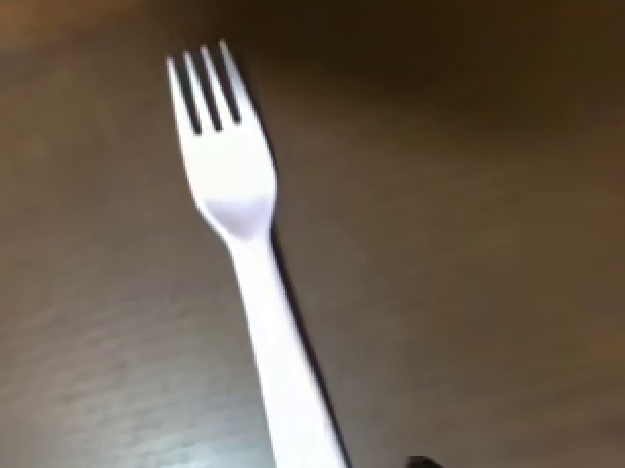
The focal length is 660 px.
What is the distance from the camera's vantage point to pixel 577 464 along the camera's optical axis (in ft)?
0.722

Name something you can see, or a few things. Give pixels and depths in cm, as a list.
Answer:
- white fork (255, 289): 20.6 cm

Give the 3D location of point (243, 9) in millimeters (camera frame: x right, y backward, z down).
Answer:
(-21, -198, -67)

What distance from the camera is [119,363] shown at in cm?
20.7

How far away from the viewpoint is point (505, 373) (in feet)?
0.707

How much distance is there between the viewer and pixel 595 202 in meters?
0.212

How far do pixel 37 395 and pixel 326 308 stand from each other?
3.92 inches

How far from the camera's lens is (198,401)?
0.689 feet

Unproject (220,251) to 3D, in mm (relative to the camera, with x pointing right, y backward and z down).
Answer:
(-29, -205, 5)

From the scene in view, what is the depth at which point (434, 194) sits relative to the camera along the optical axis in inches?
8.19

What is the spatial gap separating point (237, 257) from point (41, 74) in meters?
0.083

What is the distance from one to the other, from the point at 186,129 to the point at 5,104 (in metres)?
0.058

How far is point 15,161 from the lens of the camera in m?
0.197

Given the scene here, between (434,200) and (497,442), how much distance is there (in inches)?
3.12

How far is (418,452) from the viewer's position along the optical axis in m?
0.216
